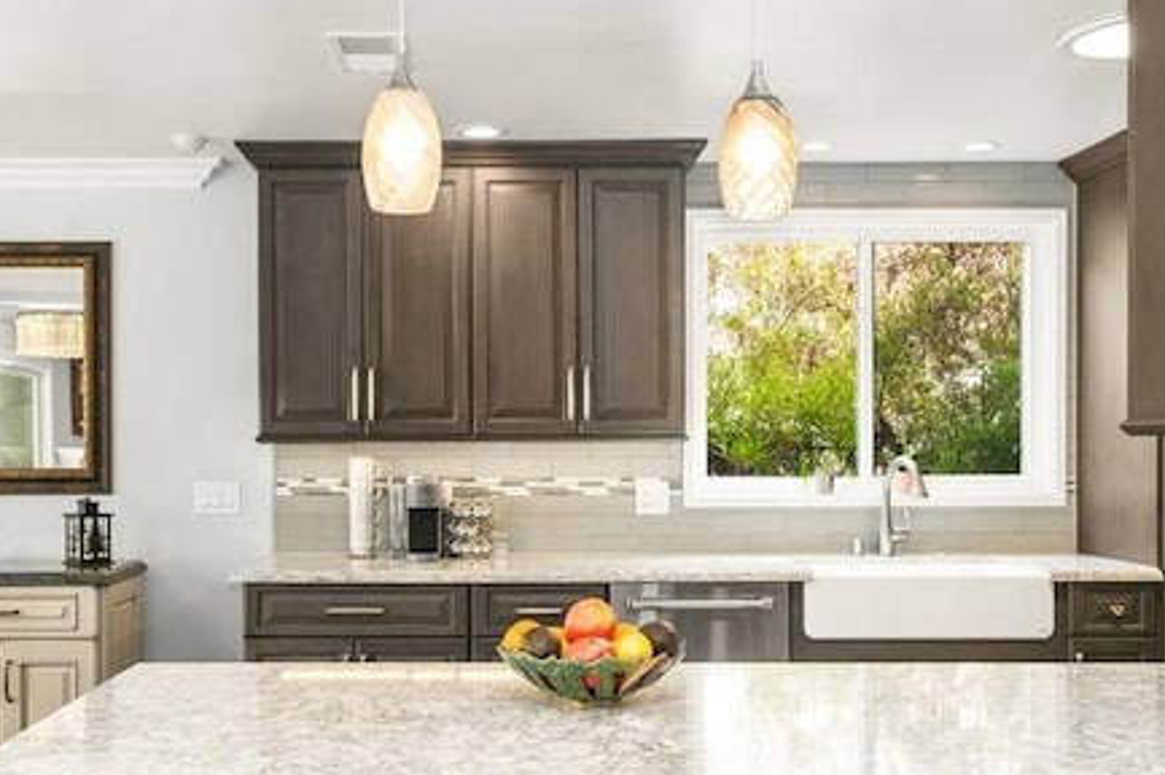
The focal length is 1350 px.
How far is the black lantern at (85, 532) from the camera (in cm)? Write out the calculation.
Edge pixels: (87, 497), (87, 568)
Physical size ≈ 24.0 cm
Size in pixels = 568 - 497 = 71 px
Distance from the camera = focal length * physical size / size in pixels = 1350 * 24.0 / 71 = 456.3 cm
